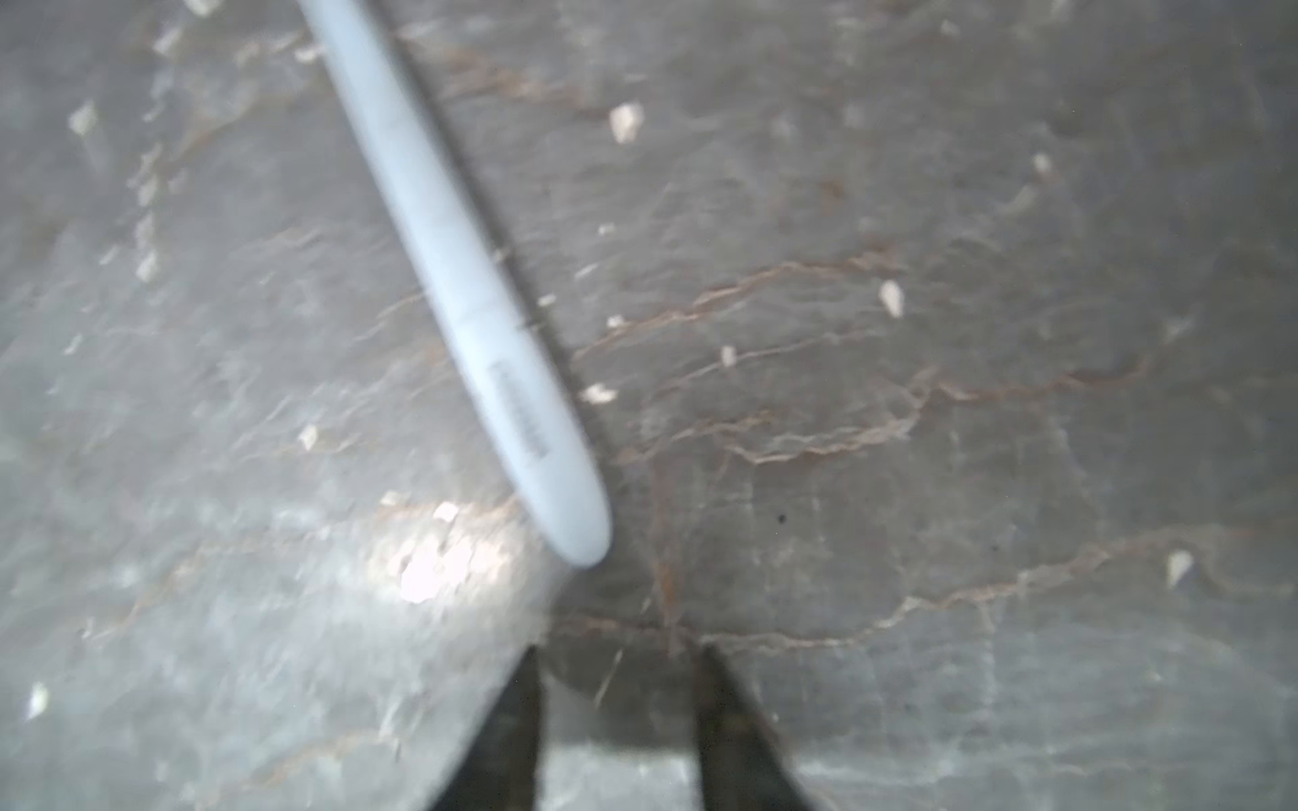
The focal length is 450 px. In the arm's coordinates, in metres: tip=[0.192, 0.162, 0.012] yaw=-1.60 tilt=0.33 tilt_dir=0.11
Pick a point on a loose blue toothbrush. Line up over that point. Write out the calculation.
Loose blue toothbrush: pixel (477, 301)
Spot straight below the gripper: (629, 651)
Gap right in the image ≈ -0.030 m
Gap up in the image ≈ 0.070 m
Image right, in the arm's axes = (cos(yaw), sin(yaw)) = (cos(-1.60), sin(-1.60)) = (-0.029, -1.000)
Image up, in the arm's axes = (-sin(yaw), cos(yaw)) = (1.000, -0.029)
Move = gap right · image right + gap up · image up = -0.030 · (-0.029, -1.000) + 0.070 · (1.000, -0.029) = (0.071, 0.028) m
Goal = tip + move = (0.192, 0.162) + (0.071, 0.028) = (0.263, 0.190) m
Distance to move = √(0.071² + 0.028²) = 0.076 m
Lined up already (within 0.02 m)? 0.076 ≥ 0.02, so no
